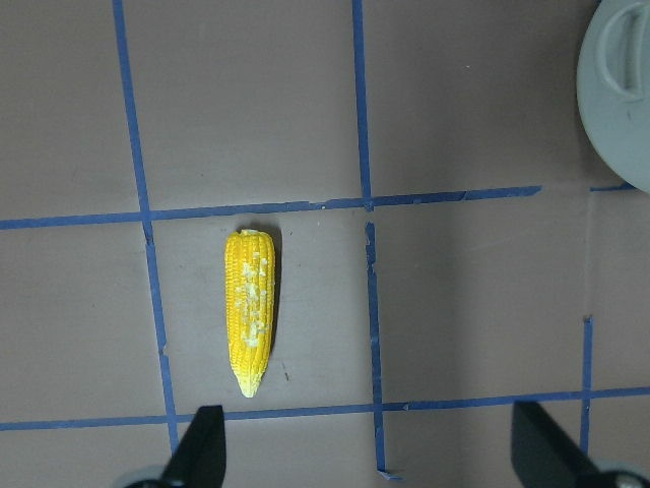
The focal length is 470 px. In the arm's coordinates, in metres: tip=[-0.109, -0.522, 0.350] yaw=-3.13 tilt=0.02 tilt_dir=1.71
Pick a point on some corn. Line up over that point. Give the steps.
Corn: pixel (251, 305)
Where the gripper would land: (340, 256)
Offset right in the picture ~ -0.092 m
Offset up in the picture ~ -0.041 m
Picture right, in the arm's axes = (cos(yaw), sin(yaw)) = (cos(-3.13), sin(-3.13)) = (-1.000, -0.012)
Picture up, in the arm's axes = (-sin(yaw), cos(yaw)) = (0.012, -1.000)
Move = offset right * picture right + offset up * picture up = -0.092 * (-1.000, -0.012) + (-0.041) * (0.012, -1.000) = (0.092, 0.042) m
New position = tip + move = (-0.109, -0.522) + (0.092, 0.042) = (-0.017, -0.480) m
Length of the move = sqrt(0.092**2 + 0.042**2) = 0.101 m
Lined up already (within 0.02 m)? 0.101 >= 0.02, so no
